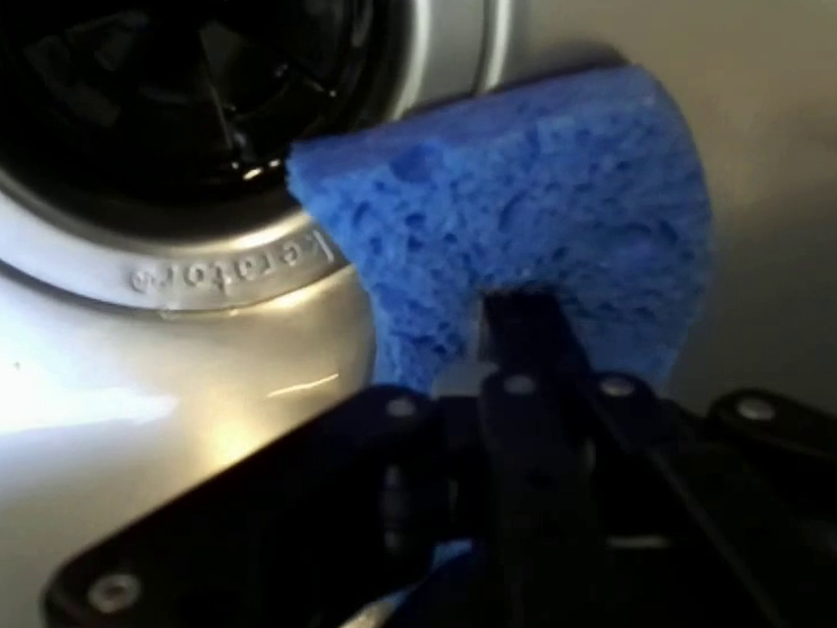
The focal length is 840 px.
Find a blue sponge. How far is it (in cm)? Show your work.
Position in the image: (527, 191)
Edges: (369, 293), (709, 205)
Size in pixels = sqrt((709 - 369)^2 + (293 - 205)^2) = 351 px
Actual size: about 6.4 cm
Depth = focal length * actual size / size in pixels = 840 * 6.4 / 351 = 15.3 cm
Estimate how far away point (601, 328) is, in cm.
16.4
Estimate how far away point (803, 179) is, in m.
0.17
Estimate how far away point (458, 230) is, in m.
0.15
